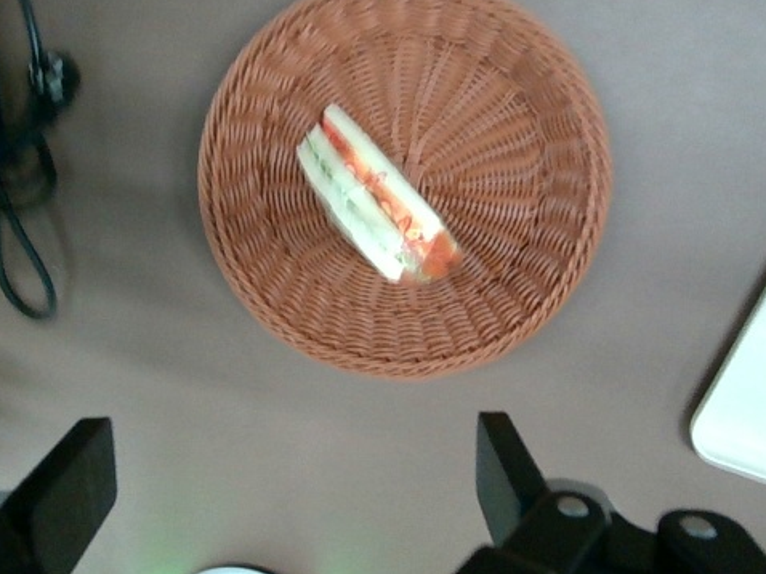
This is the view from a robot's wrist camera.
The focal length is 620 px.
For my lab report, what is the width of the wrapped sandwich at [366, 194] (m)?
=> 0.053 m.
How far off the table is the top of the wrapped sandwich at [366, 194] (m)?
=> 0.120 m.
